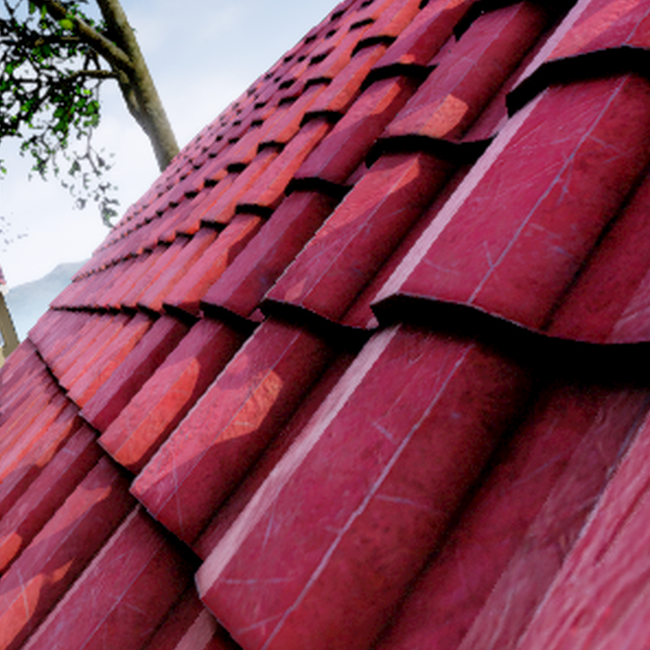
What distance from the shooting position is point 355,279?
4.85ft

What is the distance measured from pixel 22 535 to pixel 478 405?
1.83 meters

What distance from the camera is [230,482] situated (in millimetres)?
1364

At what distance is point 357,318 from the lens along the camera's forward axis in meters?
1.41

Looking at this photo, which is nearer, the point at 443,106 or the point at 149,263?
the point at 443,106

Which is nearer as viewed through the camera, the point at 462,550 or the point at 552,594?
the point at 552,594

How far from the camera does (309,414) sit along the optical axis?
1.37m

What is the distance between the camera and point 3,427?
4.20m

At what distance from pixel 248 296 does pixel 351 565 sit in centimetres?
116

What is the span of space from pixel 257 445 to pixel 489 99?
2.96 ft

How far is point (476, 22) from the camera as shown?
1.80 meters

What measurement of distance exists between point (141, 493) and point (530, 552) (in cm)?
85

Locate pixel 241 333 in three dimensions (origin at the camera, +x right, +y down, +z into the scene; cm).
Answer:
(-24, 1, 195)

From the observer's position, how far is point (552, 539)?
79cm

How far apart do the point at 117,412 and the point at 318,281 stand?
1163mm

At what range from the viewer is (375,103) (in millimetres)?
2178

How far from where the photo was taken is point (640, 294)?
0.88m

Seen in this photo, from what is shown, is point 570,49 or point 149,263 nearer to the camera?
point 570,49

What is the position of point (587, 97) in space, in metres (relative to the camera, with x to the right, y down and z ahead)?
(0.39, -0.36, 1.12)

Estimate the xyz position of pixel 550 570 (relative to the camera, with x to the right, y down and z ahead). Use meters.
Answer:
(0.20, 0.21, 0.76)

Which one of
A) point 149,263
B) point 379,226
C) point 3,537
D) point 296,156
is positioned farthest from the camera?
point 149,263

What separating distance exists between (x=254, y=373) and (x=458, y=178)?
589 mm

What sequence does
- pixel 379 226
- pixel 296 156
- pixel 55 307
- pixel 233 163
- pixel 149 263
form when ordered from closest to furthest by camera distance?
pixel 379 226
pixel 296 156
pixel 233 163
pixel 149 263
pixel 55 307
